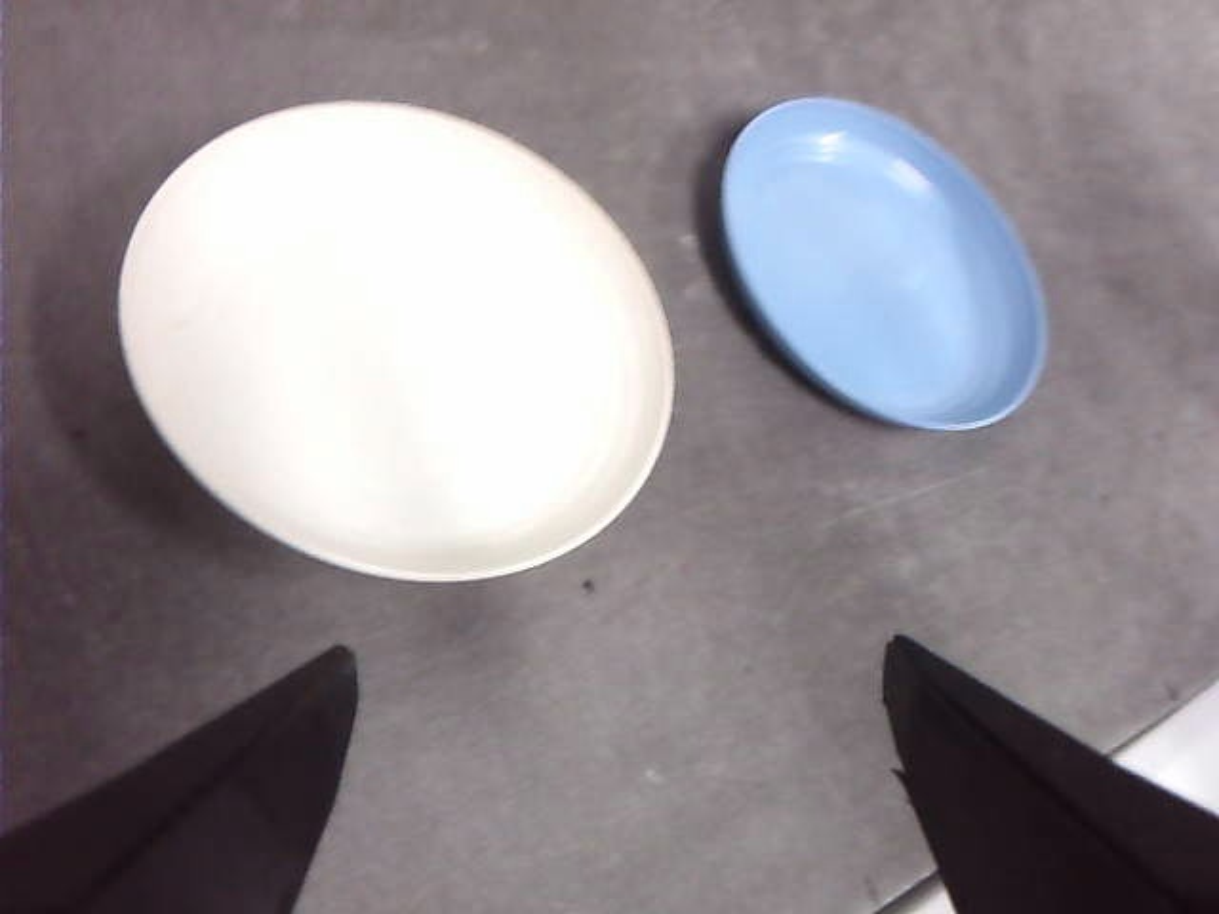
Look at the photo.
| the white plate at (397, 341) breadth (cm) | 20.1 |
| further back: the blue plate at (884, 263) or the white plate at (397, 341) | blue plate |
